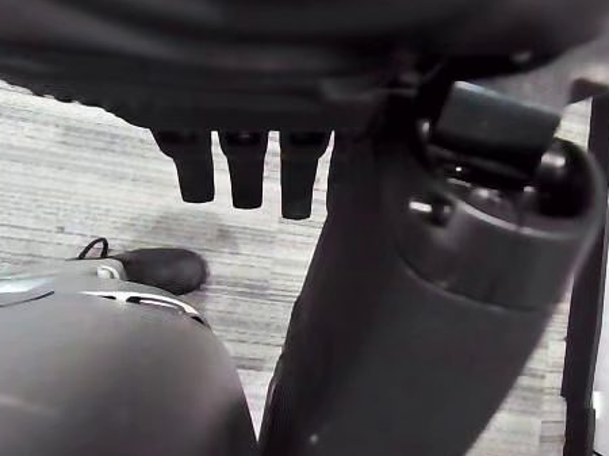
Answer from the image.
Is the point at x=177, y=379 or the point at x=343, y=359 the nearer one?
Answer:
The nearer one is the point at x=343, y=359.
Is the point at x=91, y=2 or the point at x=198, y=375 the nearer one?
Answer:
The nearer one is the point at x=91, y=2.
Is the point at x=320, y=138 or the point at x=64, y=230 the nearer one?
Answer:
The nearer one is the point at x=320, y=138.
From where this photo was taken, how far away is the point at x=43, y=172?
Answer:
It's about 21.1 inches away.
